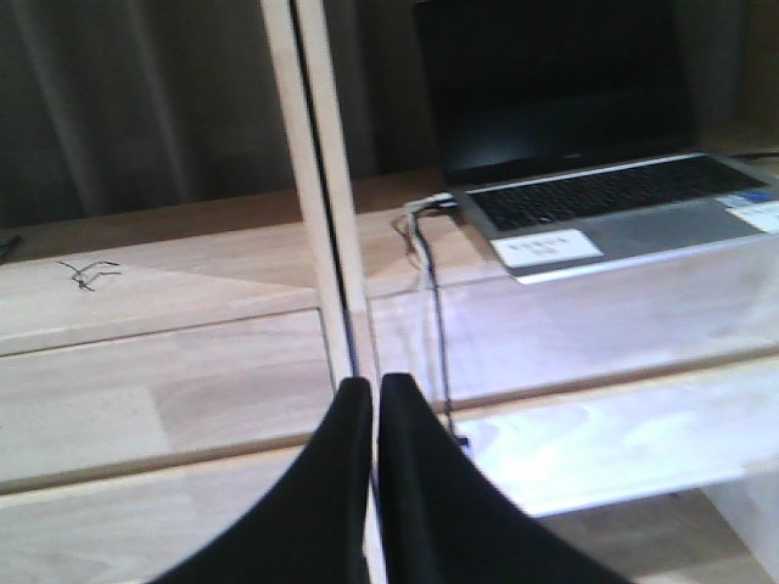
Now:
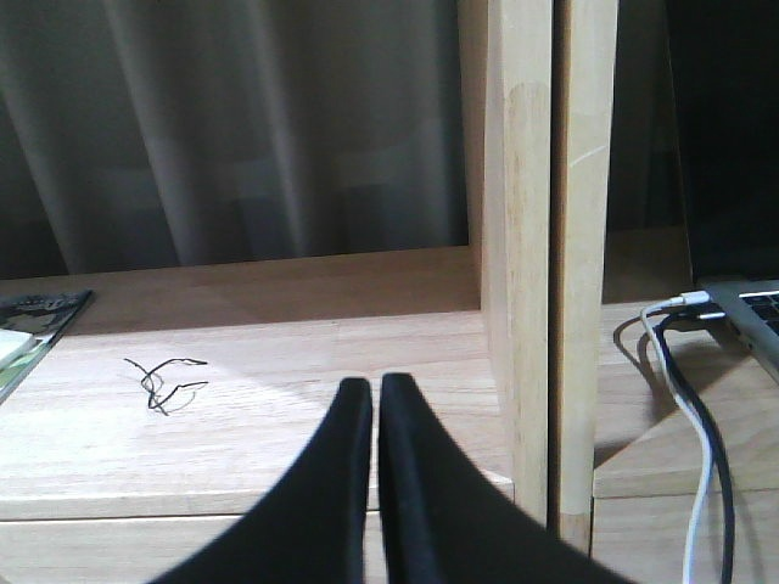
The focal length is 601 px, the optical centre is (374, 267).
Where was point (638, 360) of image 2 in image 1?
[404, 232]
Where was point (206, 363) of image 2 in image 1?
[118, 264]
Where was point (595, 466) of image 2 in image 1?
[364, 278]
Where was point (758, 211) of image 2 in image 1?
[482, 143]
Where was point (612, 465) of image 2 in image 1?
[374, 277]
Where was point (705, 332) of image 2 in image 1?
[446, 216]
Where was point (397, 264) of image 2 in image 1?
[259, 202]
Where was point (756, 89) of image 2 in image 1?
[474, 65]
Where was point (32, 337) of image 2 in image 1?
out of view
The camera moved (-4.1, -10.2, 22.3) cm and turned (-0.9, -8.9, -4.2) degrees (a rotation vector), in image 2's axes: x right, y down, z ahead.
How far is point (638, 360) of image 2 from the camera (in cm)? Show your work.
Match in image 1: (404, 232)
Lens distortion: small
Corrected for the turn = (404, 232) rotated by (0.9, 8.9, 4.2) degrees = (502, 228)
Parallax in x = 502 - 638 = -136 px
Pixels from centre = 502 - 374 = 128 px
Depth = (focal length · move right - pixels from centre · move ahead) / parallax = (601 · (-4.1) - 128 · 22.3) / (-136) = (-2464.1 - 2854.4) / (-136) = -5318.5 / (-136) = 39.1 cm
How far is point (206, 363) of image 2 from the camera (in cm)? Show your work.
Match in image 1: (118, 264)
Lens distortion: small
Corrected for the turn = (118, 264) rotated by (0.9, 8.9, 4.2) degrees = (223, 240)
Parallax in y = 240 - 363 = -123 px
Pixels from centre = 240 - 267 = -27 px
Depth = (focal length · move down - pixels from centre · move ahead) / parallax = (601 · (-10.2) - (-27) · 22.3) / (-123) = (-6130.2 - (-602.1)) / (-123) = -5528.1 / (-123) = 44.9 cm
